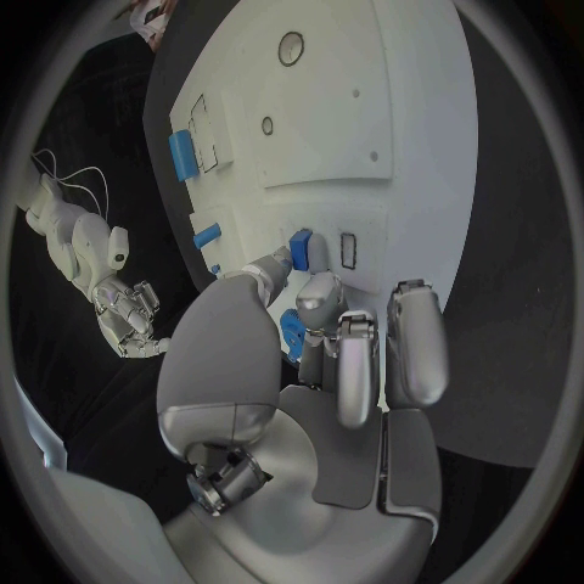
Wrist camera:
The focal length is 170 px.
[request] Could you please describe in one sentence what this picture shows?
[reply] A fisheye view from a robot's wrist shows a grey and silver robotic hand holding a blue piece over a white surface with outlined shapes, with a second, white robot arm and hand off to the left.
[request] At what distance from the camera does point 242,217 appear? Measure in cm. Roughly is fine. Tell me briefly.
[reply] Approximately 18 centimeters.
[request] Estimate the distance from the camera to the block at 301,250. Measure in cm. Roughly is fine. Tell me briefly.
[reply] Approximately 13 centimeters.
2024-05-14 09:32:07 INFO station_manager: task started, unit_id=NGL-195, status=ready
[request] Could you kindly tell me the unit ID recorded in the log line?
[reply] NGL-195
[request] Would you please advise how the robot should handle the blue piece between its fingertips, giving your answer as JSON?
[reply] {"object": "blue piece between the fingertips", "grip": "gentle but firm pinch between thumb and finger", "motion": "move slowly and keep the piece steady", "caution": "avoid knocking the other blue pieces or the white surface"}
